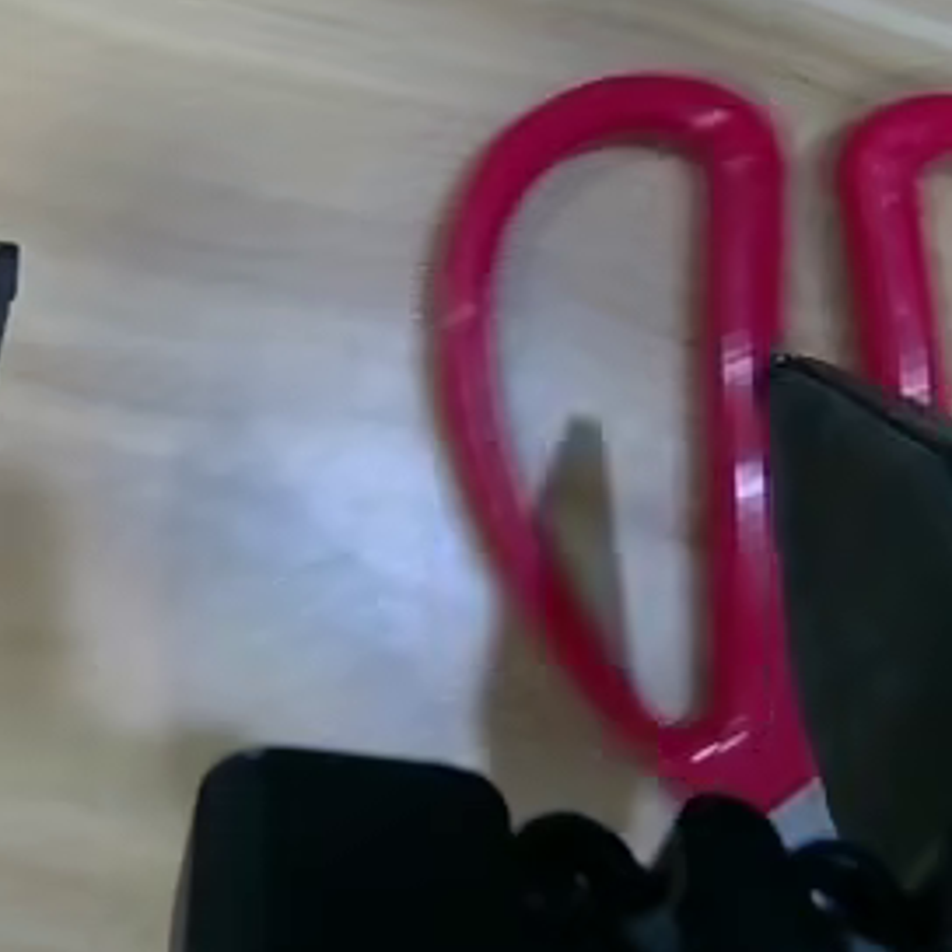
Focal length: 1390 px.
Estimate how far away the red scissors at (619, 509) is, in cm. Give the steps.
Physical size ≈ 7.4 cm
Edge pixels: (600, 83), (630, 744)
Apparent size = sqrt((630 - 600)^2 + (744 - 83)^2) = 662 px
Depth = focal length * physical size / apparent size = 1390 * 7.4 / 662 = 15.5 cm
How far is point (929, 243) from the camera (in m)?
0.165
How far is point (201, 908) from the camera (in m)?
0.062
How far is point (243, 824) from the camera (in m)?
0.065
